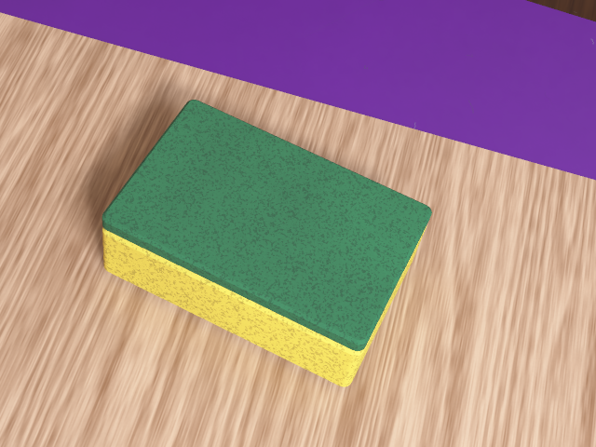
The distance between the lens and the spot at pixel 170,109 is 15.5 inches.
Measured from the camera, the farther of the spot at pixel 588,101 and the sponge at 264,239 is the spot at pixel 588,101.
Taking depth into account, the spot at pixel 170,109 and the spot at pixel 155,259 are 3.4 inches apart.
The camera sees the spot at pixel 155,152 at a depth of 13.4 inches.
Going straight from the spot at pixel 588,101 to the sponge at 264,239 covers 6.8 inches.
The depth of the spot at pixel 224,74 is 16.1 inches.
